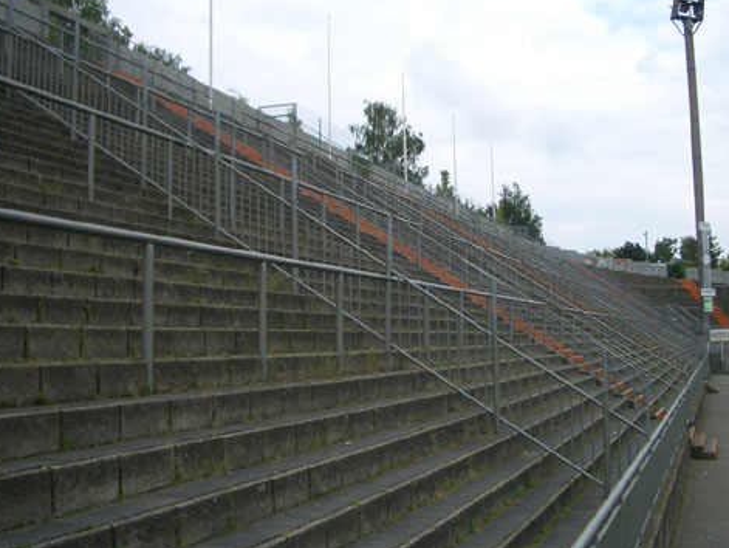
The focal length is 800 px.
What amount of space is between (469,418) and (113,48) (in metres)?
18.1

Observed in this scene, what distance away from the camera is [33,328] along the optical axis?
4.21 meters

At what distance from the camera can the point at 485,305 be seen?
8.47m

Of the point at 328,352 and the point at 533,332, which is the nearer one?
the point at 328,352

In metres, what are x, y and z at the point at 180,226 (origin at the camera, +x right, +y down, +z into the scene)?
(-1.91, -0.49, 8.33)

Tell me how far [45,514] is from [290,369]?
2949 millimetres

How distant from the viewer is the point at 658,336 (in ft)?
79.5

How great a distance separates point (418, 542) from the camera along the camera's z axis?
4437mm

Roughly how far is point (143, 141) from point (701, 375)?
2013 centimetres

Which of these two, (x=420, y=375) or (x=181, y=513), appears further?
(x=420, y=375)

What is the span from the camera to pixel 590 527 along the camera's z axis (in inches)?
152

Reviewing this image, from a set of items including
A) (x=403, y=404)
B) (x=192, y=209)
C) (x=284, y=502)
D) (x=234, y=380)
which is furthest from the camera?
(x=192, y=209)

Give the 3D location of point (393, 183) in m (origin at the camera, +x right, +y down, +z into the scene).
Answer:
(0.98, -3.02, 26.55)

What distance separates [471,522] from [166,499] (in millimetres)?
2463

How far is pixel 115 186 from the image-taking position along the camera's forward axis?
27.5 ft

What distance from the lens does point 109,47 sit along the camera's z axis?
21.3 metres

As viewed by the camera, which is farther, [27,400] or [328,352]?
[328,352]

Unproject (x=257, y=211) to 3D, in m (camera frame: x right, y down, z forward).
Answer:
(-1.24, -0.73, 9.26)

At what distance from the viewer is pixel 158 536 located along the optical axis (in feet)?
11.0

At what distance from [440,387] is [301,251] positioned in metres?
2.58

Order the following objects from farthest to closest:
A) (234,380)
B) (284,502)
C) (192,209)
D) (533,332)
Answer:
(533,332) → (192,209) → (234,380) → (284,502)

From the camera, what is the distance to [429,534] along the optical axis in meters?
4.60

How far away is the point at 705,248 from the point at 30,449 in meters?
31.1
